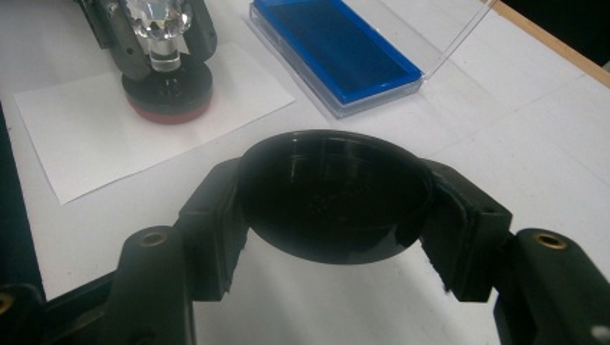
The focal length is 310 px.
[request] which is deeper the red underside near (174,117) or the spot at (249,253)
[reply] The red underside near (174,117)
